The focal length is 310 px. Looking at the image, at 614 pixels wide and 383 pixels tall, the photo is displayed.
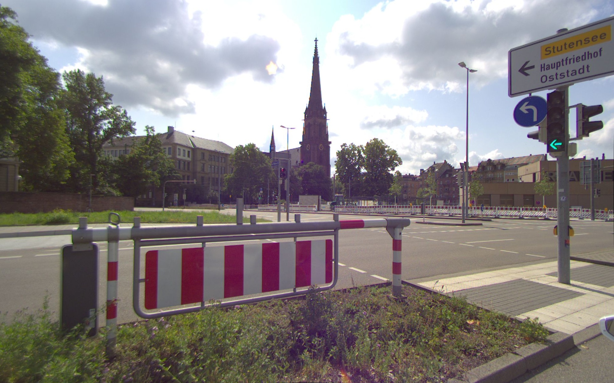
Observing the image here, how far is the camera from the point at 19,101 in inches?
623

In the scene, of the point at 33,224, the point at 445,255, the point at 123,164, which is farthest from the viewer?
the point at 123,164

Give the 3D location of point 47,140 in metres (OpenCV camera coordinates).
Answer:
(-25.59, -4.99, 30.82)

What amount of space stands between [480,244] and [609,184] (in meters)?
48.2

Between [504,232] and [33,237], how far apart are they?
59.3 ft

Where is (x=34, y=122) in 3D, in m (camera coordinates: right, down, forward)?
(-27.01, -6.78, 30.96)

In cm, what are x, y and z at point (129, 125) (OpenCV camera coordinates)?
(-3161, -1161, 5548)

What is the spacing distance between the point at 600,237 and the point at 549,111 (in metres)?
11.0

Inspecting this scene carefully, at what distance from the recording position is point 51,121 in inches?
1235

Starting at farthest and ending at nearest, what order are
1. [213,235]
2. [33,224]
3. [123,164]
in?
[123,164], [33,224], [213,235]

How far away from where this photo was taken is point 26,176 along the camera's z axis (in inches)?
2261

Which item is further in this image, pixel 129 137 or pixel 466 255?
pixel 129 137

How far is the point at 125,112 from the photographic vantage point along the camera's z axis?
54.2m

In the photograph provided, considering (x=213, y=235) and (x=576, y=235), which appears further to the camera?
(x=576, y=235)

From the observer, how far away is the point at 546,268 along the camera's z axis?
674 cm

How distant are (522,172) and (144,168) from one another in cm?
6236

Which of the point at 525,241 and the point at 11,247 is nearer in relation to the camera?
the point at 11,247

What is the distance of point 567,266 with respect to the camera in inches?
279

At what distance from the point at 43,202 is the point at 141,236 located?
33451mm

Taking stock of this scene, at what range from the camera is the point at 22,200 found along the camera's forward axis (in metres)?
32.5

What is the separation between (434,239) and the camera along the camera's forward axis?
11.3 metres

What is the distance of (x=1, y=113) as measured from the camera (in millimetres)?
15944

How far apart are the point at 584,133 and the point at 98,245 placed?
11.3m
